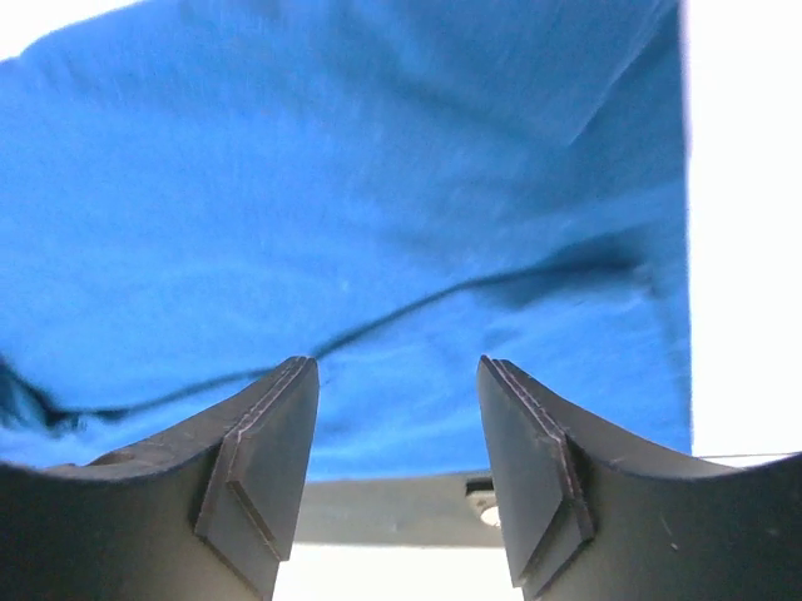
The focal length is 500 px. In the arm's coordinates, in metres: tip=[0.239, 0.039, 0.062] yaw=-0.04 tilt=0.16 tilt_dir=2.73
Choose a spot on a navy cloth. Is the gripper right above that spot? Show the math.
Navy cloth: pixel (394, 190)
Going straight down, the gripper lands at: (413, 238)
Gap right in the image: about -0.008 m
Gap up in the image: about 0.021 m
Image right, in the arm's axes = (cos(yaw), sin(yaw)) = (cos(-0.04), sin(-0.04)) = (0.999, -0.040)
Image up, in the arm's axes = (-sin(yaw), cos(yaw)) = (0.040, 0.999)
Move = gap right * image right + gap up * image up = -0.008 * (0.999, -0.040) + 0.021 * (0.040, 0.999) = (-0.007, 0.021) m
New position = tip + move = (0.239, 0.039) + (-0.007, 0.021) = (0.232, 0.060) m
Length of the move = sqrt((-0.007)^2 + 0.021^2) = 0.022 m
Lined up (within 0.02 m)? 0.022 >= 0.02, so no
